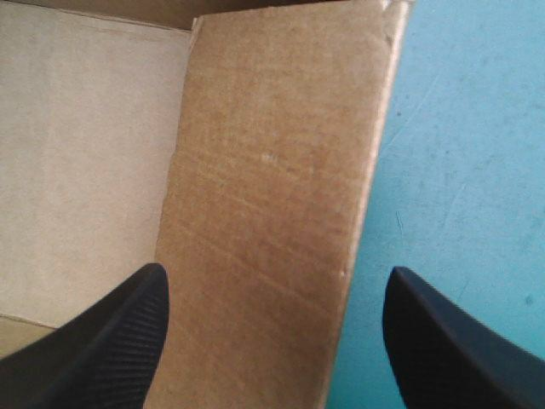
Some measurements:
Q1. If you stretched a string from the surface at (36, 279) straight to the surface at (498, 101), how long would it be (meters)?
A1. 0.267 meters

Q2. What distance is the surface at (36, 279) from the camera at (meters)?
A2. 0.244 meters

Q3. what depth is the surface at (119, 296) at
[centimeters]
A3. 9.7 centimeters

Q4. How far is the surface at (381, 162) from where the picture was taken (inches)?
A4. 8.6 inches

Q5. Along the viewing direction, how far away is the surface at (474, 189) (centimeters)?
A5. 21.5 centimeters

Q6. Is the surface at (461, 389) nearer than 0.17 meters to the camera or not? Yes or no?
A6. Yes

